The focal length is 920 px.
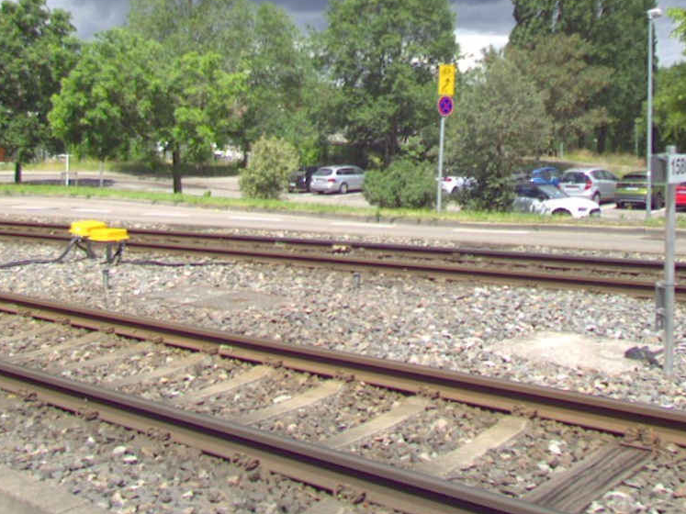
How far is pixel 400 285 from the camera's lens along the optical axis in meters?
9.53

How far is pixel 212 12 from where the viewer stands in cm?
6318

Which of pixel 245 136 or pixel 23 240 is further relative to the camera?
pixel 245 136

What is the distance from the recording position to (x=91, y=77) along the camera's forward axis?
37.2m

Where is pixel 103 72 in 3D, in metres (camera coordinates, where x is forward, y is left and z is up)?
(37.77, 10.09, 7.55)

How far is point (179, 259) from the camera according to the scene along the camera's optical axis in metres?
12.1

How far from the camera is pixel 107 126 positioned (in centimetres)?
3684

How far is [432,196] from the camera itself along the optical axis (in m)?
31.4

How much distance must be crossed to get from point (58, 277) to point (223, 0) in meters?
57.1

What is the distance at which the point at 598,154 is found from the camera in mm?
74149

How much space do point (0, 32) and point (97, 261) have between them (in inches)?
1824

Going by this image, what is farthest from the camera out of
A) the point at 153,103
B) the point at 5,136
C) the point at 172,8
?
the point at 172,8

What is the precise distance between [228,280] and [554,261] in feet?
12.4

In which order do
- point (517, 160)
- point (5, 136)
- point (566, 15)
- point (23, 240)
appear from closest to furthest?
point (23, 240) → point (517, 160) → point (5, 136) → point (566, 15)

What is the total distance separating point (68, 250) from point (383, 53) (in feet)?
128

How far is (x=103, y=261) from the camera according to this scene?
11678mm

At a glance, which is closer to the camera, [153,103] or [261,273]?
[261,273]

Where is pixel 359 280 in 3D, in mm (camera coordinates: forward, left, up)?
(9339, -161, -219)

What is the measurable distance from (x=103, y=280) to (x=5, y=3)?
50.2 metres

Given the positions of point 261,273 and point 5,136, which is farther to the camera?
point 5,136

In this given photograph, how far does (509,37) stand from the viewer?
59.9 m

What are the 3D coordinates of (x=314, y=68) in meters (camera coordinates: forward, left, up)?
(55.64, 1.75, 11.30)

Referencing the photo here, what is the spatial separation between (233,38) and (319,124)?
41.9 feet
